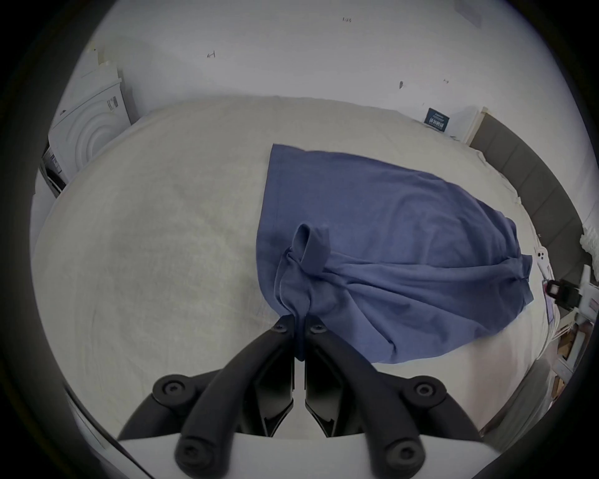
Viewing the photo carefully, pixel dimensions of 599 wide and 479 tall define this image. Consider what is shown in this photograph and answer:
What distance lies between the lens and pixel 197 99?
65.7 cm

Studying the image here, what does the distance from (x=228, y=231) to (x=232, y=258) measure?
3.7 centimetres

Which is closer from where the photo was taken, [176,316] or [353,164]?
[176,316]

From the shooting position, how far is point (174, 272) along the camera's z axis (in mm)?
169

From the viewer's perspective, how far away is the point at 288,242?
0.640 feet

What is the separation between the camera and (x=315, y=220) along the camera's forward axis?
21.5 centimetres

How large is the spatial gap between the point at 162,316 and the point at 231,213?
15.2 centimetres

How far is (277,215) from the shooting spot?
217 mm

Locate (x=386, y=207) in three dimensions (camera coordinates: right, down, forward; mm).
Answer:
(128, -49, 240)

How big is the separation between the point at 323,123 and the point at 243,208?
0.37 meters

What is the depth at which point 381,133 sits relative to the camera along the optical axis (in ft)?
1.40

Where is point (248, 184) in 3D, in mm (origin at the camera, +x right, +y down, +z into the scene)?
(-77, -83, 248)

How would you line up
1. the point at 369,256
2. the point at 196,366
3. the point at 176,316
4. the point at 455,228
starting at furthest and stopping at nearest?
the point at 455,228
the point at 369,256
the point at 176,316
the point at 196,366

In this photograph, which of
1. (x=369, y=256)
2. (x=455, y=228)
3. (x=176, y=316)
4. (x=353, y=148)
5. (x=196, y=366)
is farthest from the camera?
(x=353, y=148)

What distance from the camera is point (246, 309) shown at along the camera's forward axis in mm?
159

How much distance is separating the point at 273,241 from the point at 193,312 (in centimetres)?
11.6

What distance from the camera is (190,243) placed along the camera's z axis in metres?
0.19

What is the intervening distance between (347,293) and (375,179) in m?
0.20

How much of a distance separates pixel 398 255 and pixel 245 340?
0.656ft

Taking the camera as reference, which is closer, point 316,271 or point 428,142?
point 316,271

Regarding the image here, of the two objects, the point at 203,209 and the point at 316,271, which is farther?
the point at 203,209

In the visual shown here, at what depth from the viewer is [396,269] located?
18.7 cm

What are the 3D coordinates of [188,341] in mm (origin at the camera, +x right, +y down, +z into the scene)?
(-110, 100, 133)
